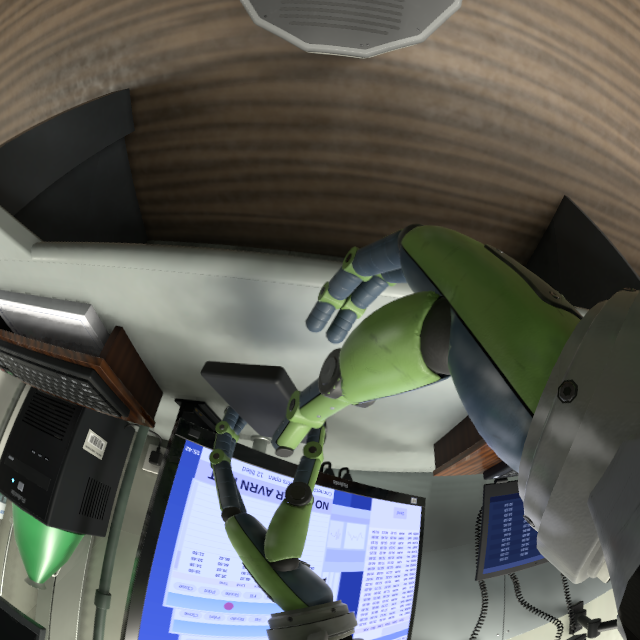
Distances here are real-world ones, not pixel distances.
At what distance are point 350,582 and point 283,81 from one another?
135.7 centimetres

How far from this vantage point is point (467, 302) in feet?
0.227

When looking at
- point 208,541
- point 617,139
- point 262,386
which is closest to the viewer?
point 262,386

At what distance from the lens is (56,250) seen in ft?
0.931

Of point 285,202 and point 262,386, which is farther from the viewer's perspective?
point 285,202

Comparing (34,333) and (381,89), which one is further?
(381,89)

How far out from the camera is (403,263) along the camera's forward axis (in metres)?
0.108

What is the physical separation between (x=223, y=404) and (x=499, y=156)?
1.277 m

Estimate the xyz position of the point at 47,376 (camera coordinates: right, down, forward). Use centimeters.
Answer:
(-42.1, 8.7, 33.6)

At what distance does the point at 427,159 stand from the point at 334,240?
55.2cm

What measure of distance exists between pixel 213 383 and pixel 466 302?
0.228 m

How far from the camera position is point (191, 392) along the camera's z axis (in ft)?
1.652

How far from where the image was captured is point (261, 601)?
0.265 m

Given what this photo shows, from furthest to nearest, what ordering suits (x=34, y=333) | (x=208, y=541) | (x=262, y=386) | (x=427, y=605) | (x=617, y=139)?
1. (x=617, y=139)
2. (x=427, y=605)
3. (x=34, y=333)
4. (x=208, y=541)
5. (x=262, y=386)

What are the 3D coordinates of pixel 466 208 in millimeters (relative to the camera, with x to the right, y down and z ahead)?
(632, -481, 1161)

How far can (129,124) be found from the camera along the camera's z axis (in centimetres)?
91.6

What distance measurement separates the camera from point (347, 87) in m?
0.854

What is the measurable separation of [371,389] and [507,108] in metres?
1.273

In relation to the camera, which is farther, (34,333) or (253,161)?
(253,161)

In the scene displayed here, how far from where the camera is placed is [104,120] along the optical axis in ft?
2.504

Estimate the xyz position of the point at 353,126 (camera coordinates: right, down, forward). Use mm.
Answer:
(123, -709, 966)

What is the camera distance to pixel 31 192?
1.811 ft

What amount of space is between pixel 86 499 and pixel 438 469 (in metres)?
0.803
